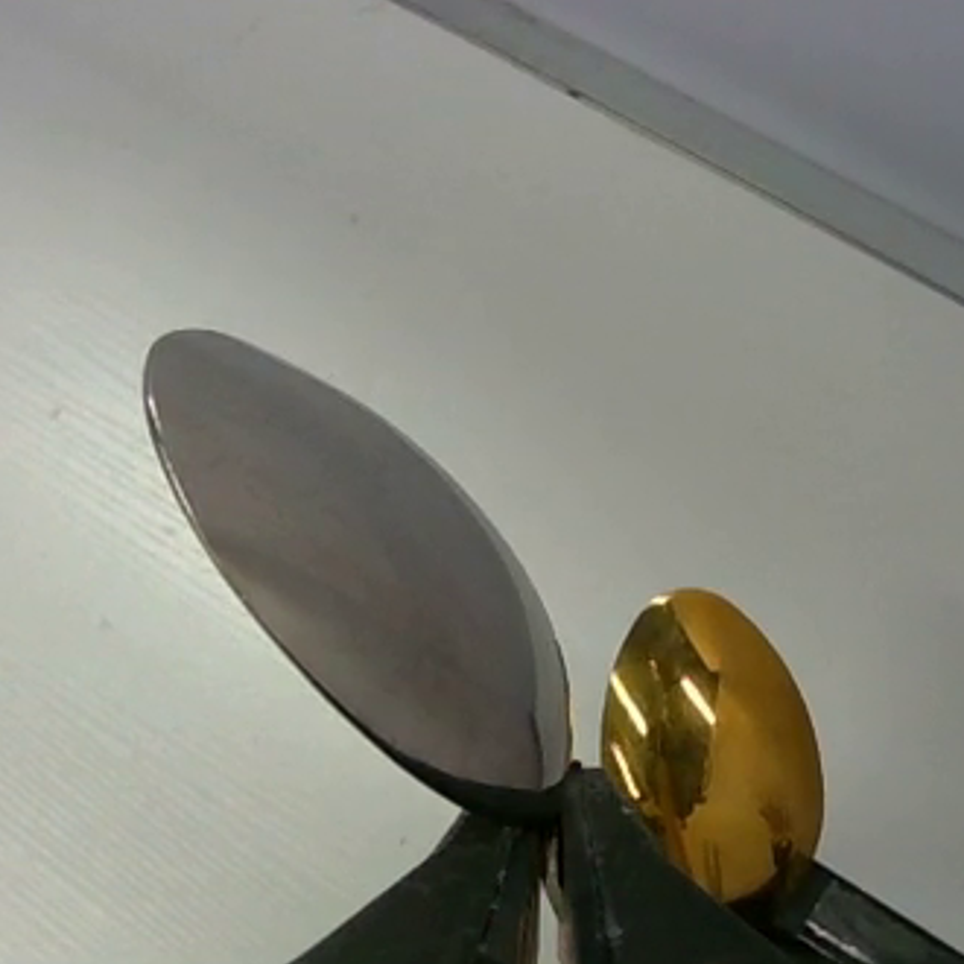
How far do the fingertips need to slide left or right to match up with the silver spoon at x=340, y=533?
Roughly 0.019 meters left for the silver spoon at x=340, y=533.

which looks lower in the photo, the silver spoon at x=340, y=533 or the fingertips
The fingertips are lower in the photo.

